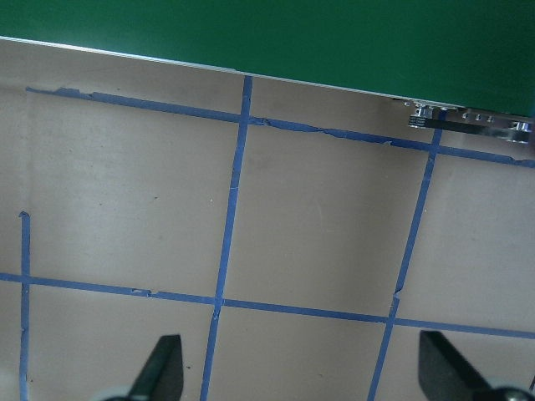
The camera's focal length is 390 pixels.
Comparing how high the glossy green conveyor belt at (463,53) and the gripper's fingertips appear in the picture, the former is higher.
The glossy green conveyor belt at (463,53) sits 0.355 meters from the gripper's fingertips.
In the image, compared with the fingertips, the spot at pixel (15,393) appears lower.
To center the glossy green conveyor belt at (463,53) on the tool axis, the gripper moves 0.182 meters right and 0.184 meters up.
